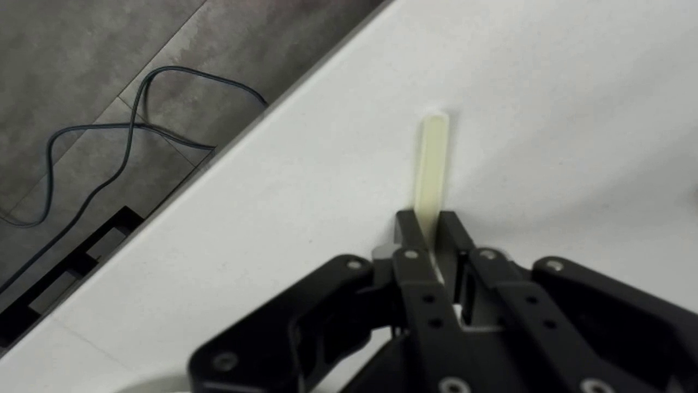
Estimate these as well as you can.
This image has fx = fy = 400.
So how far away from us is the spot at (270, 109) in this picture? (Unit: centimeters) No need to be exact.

16

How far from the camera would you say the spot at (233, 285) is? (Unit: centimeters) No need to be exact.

19

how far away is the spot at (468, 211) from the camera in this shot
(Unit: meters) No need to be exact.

0.17

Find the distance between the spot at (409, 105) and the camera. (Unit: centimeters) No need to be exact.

15

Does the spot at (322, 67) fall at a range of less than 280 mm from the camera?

Yes.

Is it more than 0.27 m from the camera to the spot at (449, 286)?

No.

